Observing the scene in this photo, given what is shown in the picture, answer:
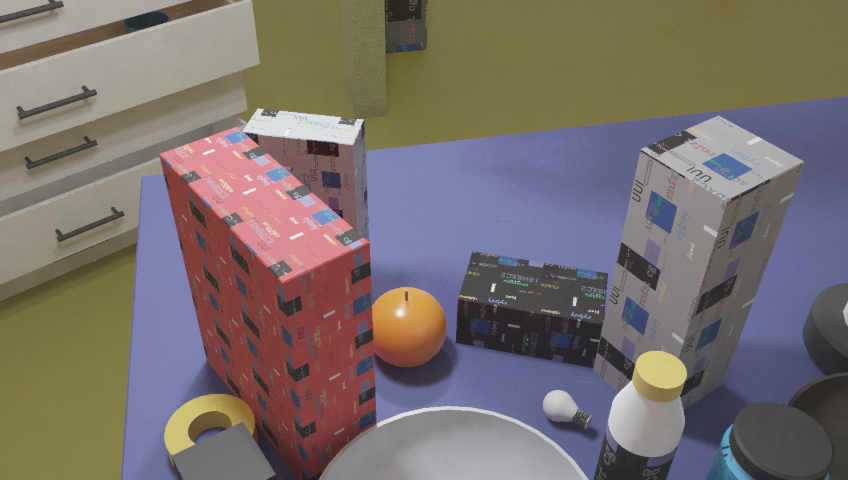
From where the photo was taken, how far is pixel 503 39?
2.86m

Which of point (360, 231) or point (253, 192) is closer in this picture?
point (253, 192)

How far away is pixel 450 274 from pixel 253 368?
9.78 inches

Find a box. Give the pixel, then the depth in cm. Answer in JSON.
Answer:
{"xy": [276, 296], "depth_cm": 46.6}

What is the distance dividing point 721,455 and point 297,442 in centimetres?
27.5

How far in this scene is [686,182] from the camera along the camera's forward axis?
51.0cm

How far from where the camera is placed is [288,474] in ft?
1.94

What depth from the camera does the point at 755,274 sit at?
22.66 inches

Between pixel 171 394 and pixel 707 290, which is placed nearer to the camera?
pixel 707 290

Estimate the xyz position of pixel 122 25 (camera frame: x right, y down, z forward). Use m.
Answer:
(-0.640, -0.455, 1.720)

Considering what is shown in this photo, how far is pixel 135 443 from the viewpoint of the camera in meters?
0.61

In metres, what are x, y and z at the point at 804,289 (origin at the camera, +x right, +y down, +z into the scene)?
(0.353, 0.046, 0.751)

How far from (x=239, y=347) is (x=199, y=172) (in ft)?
0.43

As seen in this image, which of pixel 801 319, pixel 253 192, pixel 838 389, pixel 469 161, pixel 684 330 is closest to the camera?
pixel 253 192

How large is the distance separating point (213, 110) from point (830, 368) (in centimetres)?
144.6

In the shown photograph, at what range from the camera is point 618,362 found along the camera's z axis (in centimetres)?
63.7

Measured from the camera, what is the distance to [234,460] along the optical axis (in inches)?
21.17

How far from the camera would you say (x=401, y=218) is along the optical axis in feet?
2.71
